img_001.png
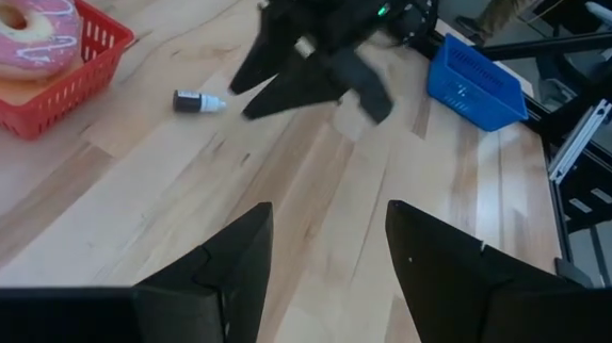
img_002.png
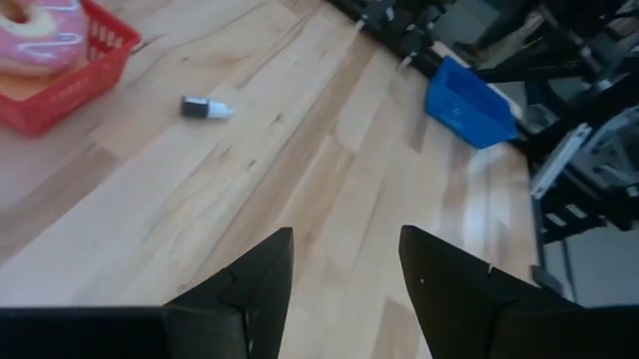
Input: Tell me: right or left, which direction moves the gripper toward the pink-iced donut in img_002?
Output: left
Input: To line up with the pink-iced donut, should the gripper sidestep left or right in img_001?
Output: left
